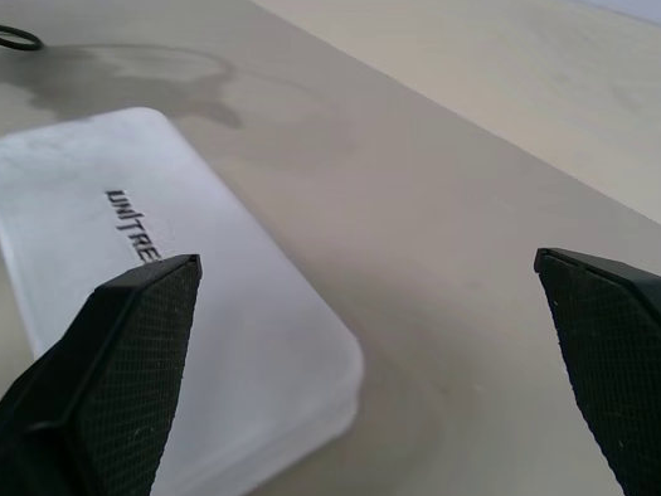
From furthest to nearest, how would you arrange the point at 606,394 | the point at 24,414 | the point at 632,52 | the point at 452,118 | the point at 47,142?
the point at 632,52 → the point at 452,118 → the point at 47,142 → the point at 606,394 → the point at 24,414

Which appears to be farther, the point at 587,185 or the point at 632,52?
the point at 632,52

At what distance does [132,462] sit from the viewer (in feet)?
0.224

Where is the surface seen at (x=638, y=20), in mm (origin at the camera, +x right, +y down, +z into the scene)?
(391, -288, 623)

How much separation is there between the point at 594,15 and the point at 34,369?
0.766 meters

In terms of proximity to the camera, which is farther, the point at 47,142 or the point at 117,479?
the point at 47,142

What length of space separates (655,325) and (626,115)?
0.427m

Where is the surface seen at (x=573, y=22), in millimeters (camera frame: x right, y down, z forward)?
(305, -284, 617)

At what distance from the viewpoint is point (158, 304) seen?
0.079 m

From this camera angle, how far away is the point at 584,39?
1.861 ft

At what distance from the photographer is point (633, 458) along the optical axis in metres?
0.072

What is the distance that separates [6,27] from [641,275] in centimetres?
49.7

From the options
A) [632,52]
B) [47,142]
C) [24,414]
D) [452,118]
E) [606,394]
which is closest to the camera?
[24,414]

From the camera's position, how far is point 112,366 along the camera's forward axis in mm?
63

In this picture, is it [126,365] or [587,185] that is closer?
[126,365]

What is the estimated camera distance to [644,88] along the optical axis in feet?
1.527

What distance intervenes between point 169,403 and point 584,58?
1.878 feet

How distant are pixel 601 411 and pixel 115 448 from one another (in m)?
0.072

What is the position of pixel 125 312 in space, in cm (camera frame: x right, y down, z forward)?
(-2.9, 0.9, 7.0)

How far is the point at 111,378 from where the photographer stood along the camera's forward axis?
6.3cm

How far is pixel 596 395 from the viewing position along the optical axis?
0.081 meters

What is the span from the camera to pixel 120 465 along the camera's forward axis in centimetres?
6.5

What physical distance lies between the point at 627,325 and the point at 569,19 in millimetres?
682
